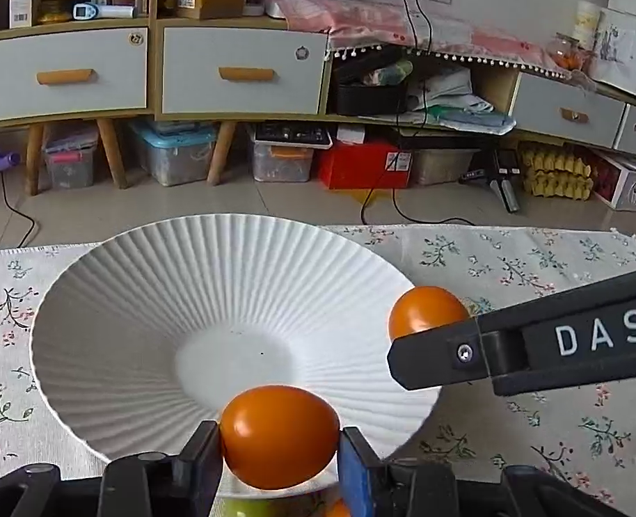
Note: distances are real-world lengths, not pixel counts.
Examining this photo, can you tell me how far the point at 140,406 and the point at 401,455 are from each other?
12.8 centimetres

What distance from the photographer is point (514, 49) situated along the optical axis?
124.7 cm

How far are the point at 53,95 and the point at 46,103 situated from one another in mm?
24

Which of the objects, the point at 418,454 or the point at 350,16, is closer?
the point at 418,454

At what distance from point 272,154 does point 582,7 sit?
1181mm

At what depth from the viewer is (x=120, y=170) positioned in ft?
3.692

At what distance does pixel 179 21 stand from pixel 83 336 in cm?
89.8

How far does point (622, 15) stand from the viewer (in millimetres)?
1347

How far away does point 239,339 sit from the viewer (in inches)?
11.34

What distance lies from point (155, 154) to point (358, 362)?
1018 mm

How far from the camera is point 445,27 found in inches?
46.41

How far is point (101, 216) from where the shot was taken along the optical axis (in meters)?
1.039

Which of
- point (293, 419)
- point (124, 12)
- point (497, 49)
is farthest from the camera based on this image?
point (497, 49)

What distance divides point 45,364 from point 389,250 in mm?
269

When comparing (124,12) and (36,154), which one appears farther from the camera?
(36,154)

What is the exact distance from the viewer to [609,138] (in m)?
1.434

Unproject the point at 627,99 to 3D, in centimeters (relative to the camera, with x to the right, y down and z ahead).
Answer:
(98.6, -52.8, 138.7)

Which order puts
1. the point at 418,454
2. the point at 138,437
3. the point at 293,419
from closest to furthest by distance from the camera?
the point at 293,419 < the point at 138,437 < the point at 418,454

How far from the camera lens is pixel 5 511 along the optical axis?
0.073 meters

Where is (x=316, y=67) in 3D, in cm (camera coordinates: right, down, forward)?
(0.1, -42.5, 110.1)

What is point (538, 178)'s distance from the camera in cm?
146.4

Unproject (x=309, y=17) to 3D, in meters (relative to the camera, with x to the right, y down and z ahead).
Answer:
(-0.011, -0.528, 1.048)

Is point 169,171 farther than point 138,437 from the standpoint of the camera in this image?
Yes
